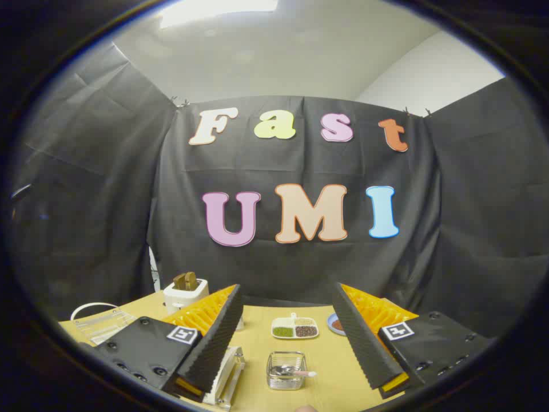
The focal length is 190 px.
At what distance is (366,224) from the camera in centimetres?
80.2

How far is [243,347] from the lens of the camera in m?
0.378

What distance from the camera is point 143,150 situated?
841 millimetres

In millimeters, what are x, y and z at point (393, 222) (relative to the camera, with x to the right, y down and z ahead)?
(579, 90, 779)

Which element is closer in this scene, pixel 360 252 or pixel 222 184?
pixel 360 252

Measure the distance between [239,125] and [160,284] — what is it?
3.756ft

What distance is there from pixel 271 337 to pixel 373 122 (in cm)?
131.0

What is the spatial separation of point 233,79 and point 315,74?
955 mm

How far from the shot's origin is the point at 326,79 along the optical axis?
1677 millimetres

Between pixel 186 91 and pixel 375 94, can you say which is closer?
pixel 375 94

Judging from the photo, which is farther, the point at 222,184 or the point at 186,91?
the point at 186,91

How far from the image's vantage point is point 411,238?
0.729 meters

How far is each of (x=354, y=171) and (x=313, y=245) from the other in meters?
0.469

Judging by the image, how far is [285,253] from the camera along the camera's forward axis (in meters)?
0.823

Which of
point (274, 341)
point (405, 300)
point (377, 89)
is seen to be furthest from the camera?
point (377, 89)

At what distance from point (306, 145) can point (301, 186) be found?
0.270 meters

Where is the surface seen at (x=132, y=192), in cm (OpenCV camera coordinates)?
(-76.4, -9.2, 78.6)

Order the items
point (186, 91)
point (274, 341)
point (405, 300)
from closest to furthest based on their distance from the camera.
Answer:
point (274, 341)
point (405, 300)
point (186, 91)

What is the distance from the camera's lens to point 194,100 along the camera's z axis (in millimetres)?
1777

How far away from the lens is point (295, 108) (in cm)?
99.9

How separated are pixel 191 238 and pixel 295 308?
2.062ft

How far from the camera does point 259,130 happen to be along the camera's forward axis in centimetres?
98.5

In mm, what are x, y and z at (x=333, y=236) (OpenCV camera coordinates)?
(265, 159, 810)
